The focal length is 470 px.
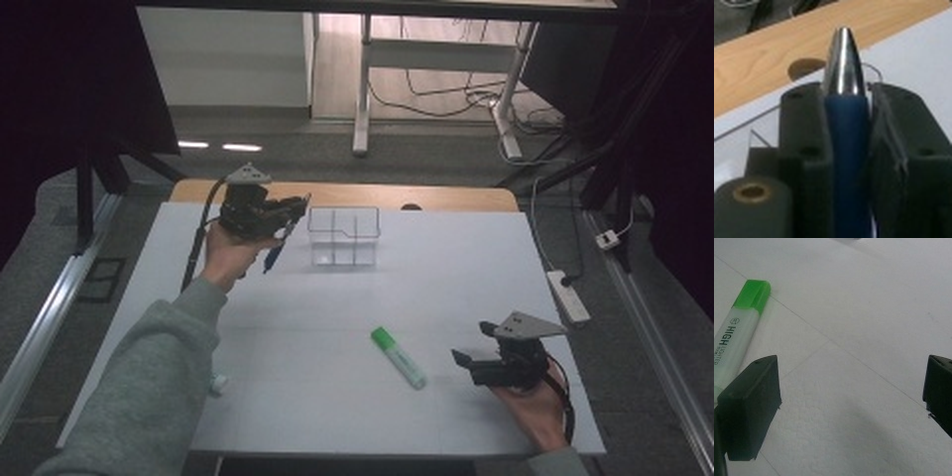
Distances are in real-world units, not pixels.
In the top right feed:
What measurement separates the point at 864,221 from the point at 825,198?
0.023m

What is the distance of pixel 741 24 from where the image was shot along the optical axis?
159.6 cm

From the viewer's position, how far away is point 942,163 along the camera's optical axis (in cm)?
8.3

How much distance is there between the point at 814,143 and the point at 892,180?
1.6cm

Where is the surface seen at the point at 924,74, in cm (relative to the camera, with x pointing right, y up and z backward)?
(8.6, 4.1, -45.5)

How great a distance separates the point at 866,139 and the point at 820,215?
28mm

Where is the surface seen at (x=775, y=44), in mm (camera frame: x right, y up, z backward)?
(-58, 74, -482)

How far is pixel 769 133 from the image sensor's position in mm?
234

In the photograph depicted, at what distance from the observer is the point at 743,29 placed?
1.582 m

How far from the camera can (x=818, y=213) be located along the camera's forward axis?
83 mm

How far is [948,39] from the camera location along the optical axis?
19.97 inches

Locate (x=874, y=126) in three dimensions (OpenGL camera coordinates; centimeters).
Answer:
(0.9, -0.2, -10.4)

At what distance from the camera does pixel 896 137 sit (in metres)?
0.091

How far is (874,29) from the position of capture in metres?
0.535

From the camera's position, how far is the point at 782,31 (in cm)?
50.1
